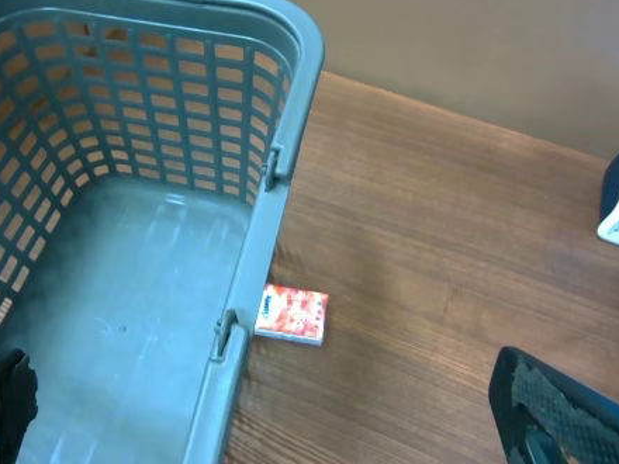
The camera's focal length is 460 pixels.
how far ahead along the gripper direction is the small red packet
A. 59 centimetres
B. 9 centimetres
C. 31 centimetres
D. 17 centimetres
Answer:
C. 31 centimetres
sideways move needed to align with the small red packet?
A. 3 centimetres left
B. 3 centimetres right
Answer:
B. 3 centimetres right
